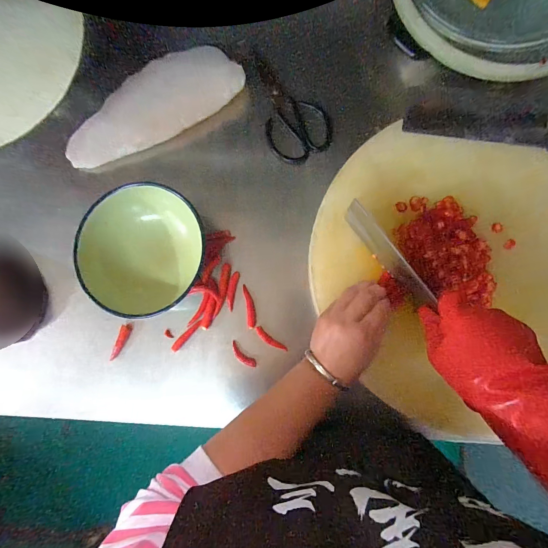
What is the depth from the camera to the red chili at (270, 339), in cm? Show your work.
Opposite edges: (255, 327), (285, 351)
Physical size across the view ≈ 5.7 cm
Apparent size = sqrt((285 - 255)^2 + (351 - 327)^2) = 38 px
Focal length ≈ 310 px
Distance from the camera = focal length * physical size / apparent size = 310 * 5.7 / 38 = 46.5 cm
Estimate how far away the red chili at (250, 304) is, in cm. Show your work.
Opposite edges: (245, 285), (251, 328)
Physical size across the view ≈ 6.6 cm
Apparent size = sqrt((251 - 245)^2 + (328 - 285)^2) = 43 px
Distance from the camera = focal length * physical size / apparent size = 310 * 6.6 / 43 = 47.6 cm
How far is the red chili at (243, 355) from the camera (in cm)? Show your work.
Opposite edges: (232, 344), (256, 366)
Physical size across the view ≈ 4.9 cm
Apparent size = sqrt((256 - 232)^2 + (366 - 344)^2) = 33 px
Distance from the camera = focal length * physical size / apparent size = 310 * 4.9 / 33 = 46.0 cm
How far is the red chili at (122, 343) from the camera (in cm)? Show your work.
Opposite edges: (127, 323), (114, 360)
Physical size across the view ≈ 6.0 cm
Apparent size = sqrt((127 - 114)^2 + (360 - 323)^2) = 39 px
Distance from the camera = focal length * physical size / apparent size = 310 * 6.0 / 39 = 47.7 cm
